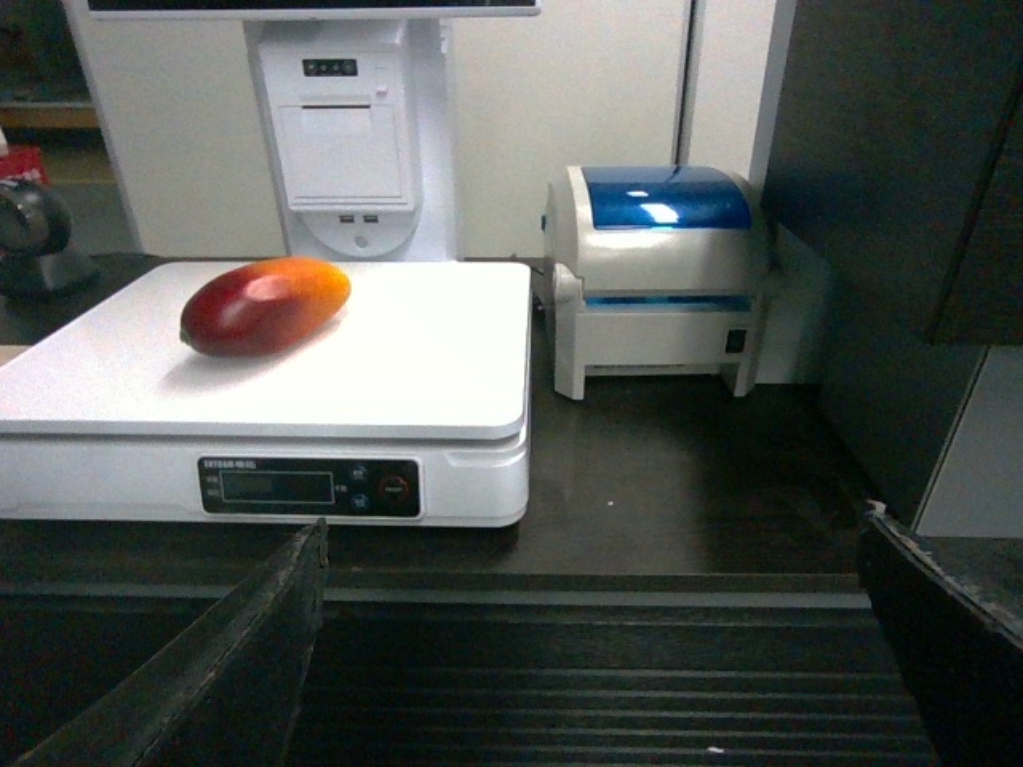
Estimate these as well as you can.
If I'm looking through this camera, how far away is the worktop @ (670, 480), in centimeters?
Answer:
46
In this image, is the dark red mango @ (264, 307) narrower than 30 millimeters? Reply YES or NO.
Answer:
NO
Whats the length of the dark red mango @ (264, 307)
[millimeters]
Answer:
112
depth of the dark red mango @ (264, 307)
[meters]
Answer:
0.41
